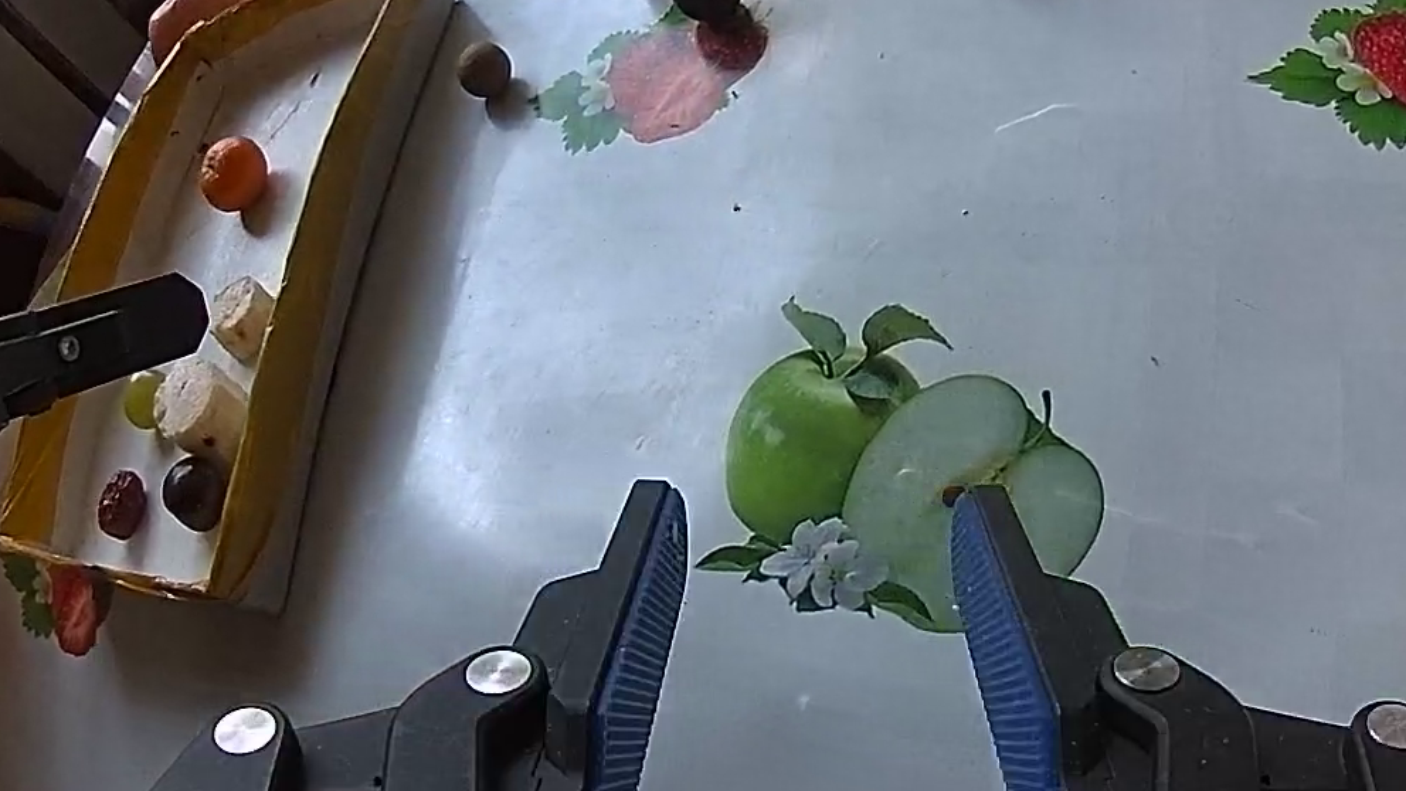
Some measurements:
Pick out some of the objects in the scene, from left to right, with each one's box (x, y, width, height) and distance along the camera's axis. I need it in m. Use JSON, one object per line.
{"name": "banana piece", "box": [154, 357, 94, 108], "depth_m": 0.253}
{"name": "dark purple grape", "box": [162, 455, 66, 77], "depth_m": 0.245}
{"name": "orange cherry tomato", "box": [198, 138, 71, 75], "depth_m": 0.333}

